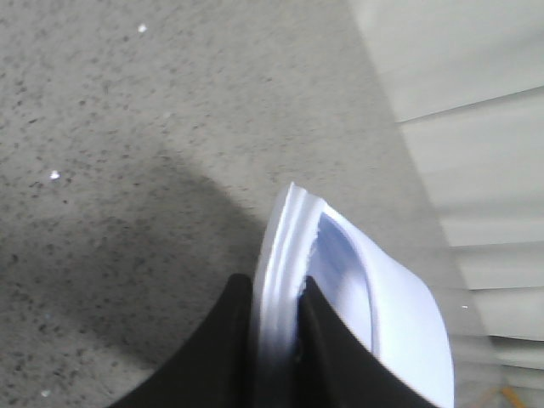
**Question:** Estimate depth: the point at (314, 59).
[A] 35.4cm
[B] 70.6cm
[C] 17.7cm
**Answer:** A

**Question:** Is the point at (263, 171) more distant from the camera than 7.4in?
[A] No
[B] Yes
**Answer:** B

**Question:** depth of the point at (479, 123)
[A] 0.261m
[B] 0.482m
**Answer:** B

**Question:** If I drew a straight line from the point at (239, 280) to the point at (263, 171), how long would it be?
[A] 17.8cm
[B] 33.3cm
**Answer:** A

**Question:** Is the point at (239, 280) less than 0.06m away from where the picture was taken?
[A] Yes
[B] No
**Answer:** B

